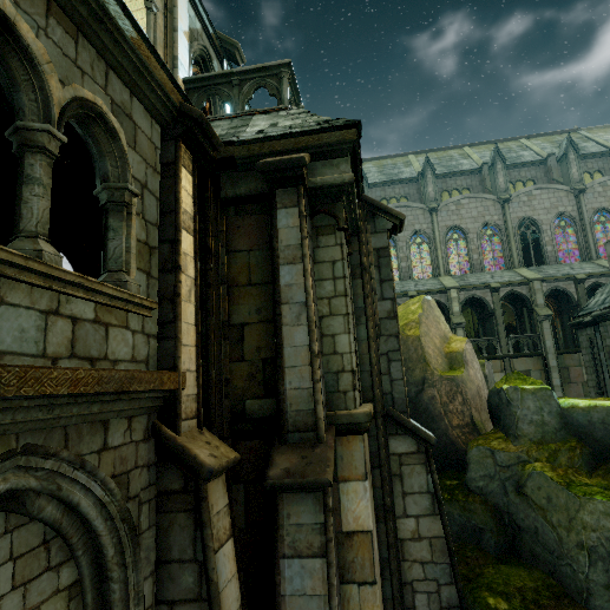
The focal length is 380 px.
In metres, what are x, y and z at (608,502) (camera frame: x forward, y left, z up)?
(5.51, -4.72, -3.06)

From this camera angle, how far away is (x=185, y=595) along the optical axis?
12.4 ft

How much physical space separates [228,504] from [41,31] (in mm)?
4901

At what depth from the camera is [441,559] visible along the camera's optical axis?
6090 millimetres

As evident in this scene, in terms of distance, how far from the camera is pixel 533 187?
1245 inches

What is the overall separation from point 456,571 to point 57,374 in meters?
6.62

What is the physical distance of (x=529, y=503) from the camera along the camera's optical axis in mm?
6532

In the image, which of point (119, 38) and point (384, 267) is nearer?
point (119, 38)

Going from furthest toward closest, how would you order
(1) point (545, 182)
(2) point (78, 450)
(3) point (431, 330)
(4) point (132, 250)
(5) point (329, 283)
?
(1) point (545, 182), (3) point (431, 330), (5) point (329, 283), (4) point (132, 250), (2) point (78, 450)

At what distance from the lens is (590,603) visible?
5.17 meters

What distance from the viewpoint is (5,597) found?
2.73 meters

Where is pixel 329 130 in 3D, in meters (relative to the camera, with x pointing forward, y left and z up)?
(5.72, -0.39, 2.61)

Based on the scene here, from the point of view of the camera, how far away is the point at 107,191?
4.15 metres

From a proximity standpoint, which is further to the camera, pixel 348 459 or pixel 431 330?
pixel 431 330

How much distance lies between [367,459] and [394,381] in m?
1.78

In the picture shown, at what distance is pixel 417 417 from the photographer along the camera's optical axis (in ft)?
31.5

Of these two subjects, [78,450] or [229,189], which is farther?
[229,189]

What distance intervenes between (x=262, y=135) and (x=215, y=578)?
5.76 meters

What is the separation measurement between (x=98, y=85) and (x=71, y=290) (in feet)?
7.13

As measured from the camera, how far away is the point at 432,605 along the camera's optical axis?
599 cm

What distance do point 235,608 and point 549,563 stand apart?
525 centimetres

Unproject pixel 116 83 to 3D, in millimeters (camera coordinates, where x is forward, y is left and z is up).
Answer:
(4207, 1987, 2349)

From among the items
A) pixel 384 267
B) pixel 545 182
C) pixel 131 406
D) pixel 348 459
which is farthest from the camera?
pixel 545 182
